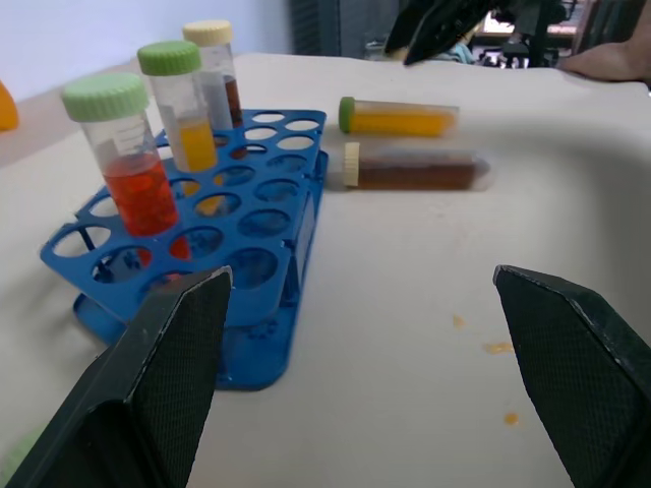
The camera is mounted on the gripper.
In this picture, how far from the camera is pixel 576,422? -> It's 71 mm away.
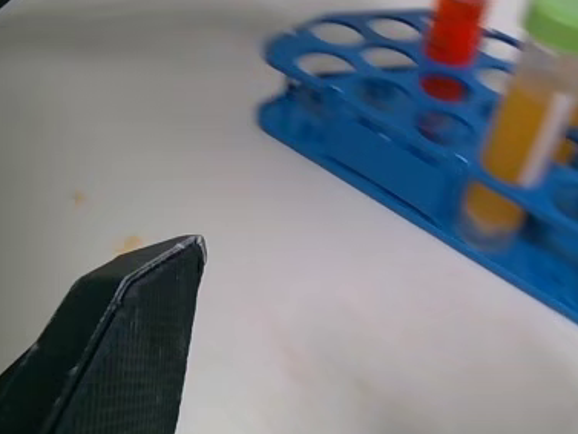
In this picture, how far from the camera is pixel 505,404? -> It's 221 mm away.
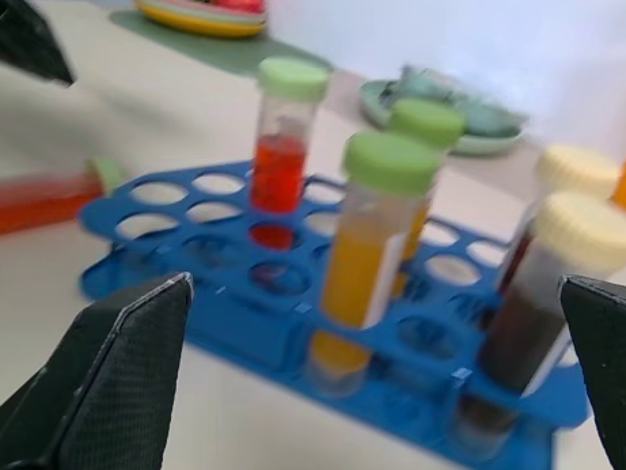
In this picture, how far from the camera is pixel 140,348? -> It's 76 mm away.
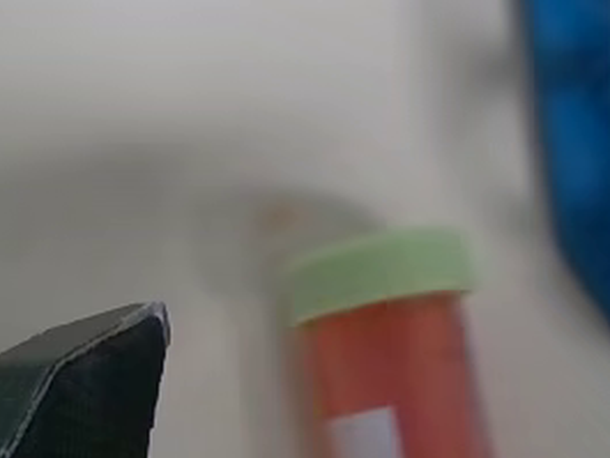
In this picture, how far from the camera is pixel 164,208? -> It's 181 mm away.
